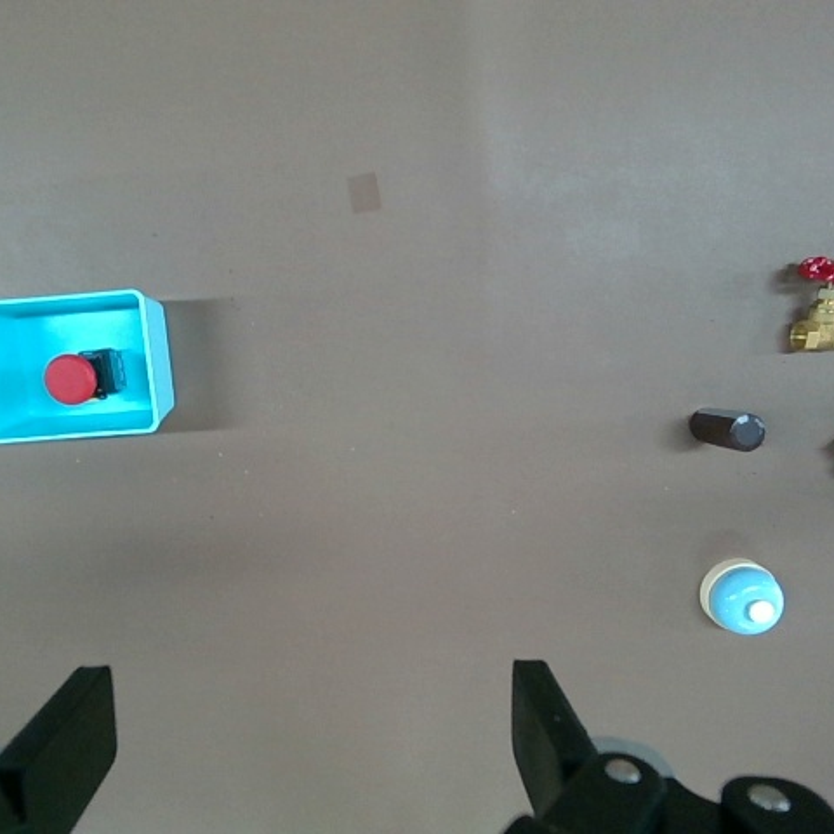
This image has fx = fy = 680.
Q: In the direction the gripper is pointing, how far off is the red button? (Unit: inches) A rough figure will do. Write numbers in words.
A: thirteen inches
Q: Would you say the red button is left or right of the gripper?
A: left
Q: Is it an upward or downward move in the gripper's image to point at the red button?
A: up
